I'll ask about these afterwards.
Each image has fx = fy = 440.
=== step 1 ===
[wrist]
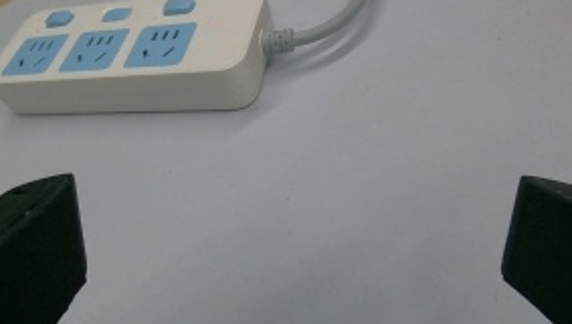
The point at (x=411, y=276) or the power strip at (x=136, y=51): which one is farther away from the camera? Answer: The power strip at (x=136, y=51).
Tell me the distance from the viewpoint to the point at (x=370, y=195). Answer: Roughly 0.187 meters.
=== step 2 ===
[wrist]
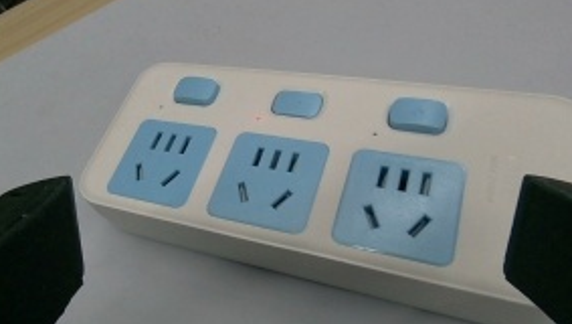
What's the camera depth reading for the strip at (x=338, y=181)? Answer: Roughly 0.140 meters.
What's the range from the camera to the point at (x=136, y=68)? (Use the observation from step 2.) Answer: Roughly 0.238 meters.
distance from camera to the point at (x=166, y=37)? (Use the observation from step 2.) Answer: Roughly 0.247 meters.
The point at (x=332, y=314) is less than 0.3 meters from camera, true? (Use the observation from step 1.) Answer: Yep.
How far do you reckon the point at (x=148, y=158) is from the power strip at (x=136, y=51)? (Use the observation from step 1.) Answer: Roughly 0.058 meters.
